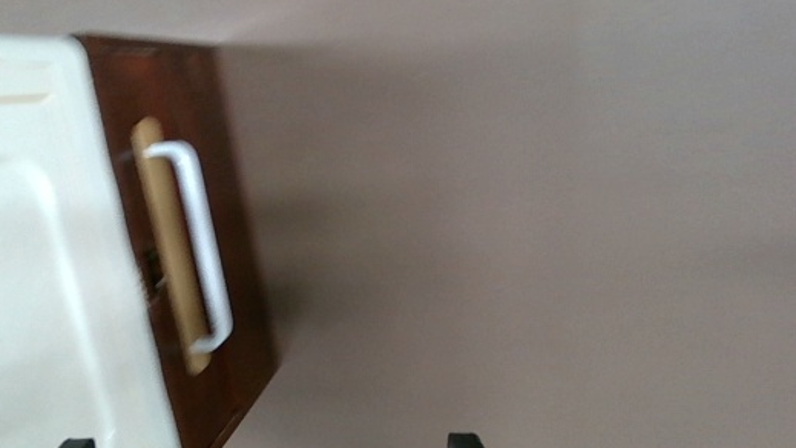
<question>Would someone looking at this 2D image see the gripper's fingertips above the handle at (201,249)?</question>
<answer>No.</answer>
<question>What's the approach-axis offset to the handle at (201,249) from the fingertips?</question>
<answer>Looks like 11.9 in.</answer>
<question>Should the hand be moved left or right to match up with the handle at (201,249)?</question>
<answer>I'm going with left.</answer>
